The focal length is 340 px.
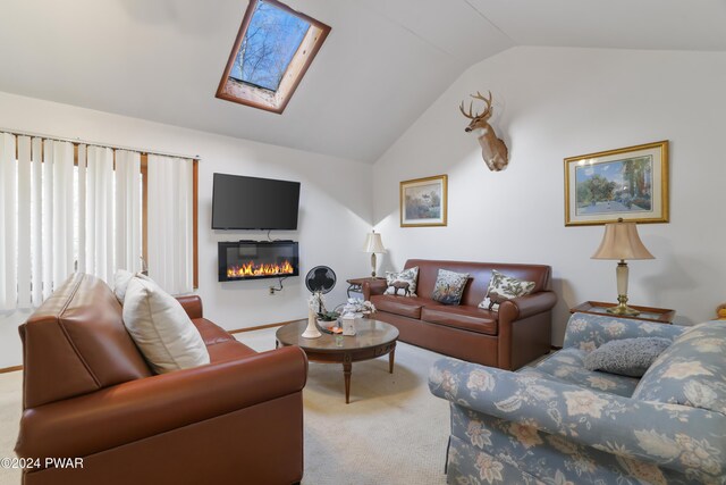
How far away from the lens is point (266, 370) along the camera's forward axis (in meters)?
1.40

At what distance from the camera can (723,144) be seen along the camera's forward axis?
2.68 meters

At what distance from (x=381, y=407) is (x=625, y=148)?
3.19 m

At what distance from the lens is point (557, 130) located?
3572mm

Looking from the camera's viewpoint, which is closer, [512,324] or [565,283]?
[512,324]

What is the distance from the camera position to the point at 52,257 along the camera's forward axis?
3.10 m

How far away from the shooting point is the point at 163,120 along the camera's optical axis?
3725 millimetres

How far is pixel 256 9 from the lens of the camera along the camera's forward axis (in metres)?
3.18

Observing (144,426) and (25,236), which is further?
(25,236)

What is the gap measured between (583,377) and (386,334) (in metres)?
1.35

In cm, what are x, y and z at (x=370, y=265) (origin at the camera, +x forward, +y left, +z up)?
(569, -13, -39)

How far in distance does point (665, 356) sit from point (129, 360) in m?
2.11

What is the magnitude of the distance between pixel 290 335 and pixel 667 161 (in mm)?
3541

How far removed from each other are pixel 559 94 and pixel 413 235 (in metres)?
2.50

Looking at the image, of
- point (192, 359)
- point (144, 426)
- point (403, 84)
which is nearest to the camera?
point (144, 426)

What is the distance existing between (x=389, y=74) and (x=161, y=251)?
3347mm

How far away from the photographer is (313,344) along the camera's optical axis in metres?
2.42

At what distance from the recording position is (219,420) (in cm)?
129

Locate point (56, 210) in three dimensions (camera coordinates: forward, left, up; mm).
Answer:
(3117, 2854, 295)

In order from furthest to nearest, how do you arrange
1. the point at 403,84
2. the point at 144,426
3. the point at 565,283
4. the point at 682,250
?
the point at 403,84 → the point at 565,283 → the point at 682,250 → the point at 144,426

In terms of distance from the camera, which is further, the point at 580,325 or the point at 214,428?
the point at 580,325

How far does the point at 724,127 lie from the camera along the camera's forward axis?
2.67m

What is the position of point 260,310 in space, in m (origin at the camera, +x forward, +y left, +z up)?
(4.47, 1.37, -0.91)
